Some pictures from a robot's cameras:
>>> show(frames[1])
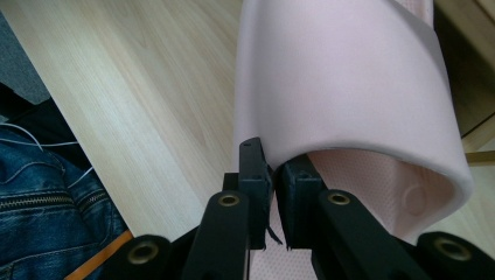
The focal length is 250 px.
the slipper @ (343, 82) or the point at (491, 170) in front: slipper @ (343, 82)
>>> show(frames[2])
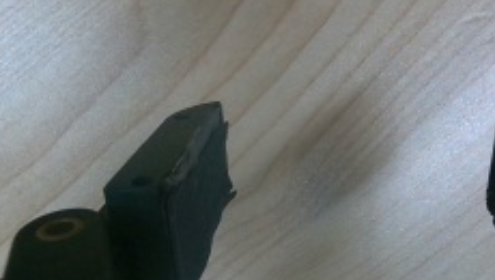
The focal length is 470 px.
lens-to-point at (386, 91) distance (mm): 142
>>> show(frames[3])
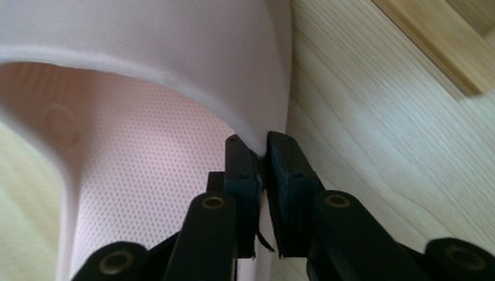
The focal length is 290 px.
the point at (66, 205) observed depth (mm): 140
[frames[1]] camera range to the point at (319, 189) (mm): 74
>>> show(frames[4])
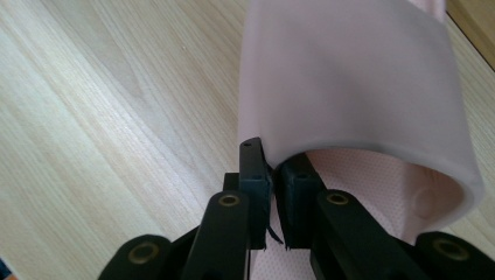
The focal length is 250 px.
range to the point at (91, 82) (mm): 151
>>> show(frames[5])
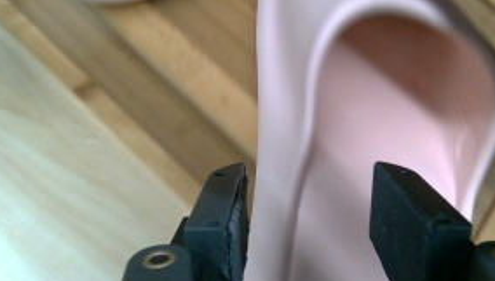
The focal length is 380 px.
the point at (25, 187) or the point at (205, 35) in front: point at (205, 35)
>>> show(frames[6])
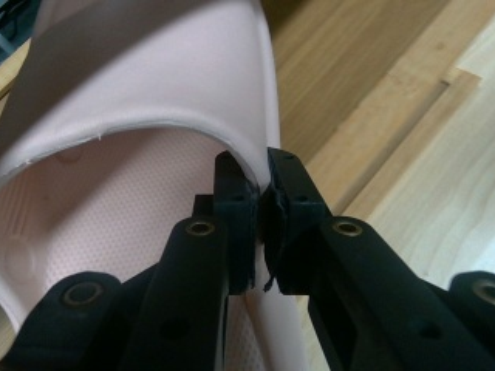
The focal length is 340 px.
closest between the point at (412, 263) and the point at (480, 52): point at (412, 263)
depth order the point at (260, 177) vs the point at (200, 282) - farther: point at (260, 177)
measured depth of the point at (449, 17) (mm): 160
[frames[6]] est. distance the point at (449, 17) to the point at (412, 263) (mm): 211
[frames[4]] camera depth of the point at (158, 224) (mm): 151
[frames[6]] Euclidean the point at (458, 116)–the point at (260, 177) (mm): 330
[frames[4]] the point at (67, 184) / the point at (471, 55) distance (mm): 260
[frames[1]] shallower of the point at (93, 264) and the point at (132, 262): point at (132, 262)
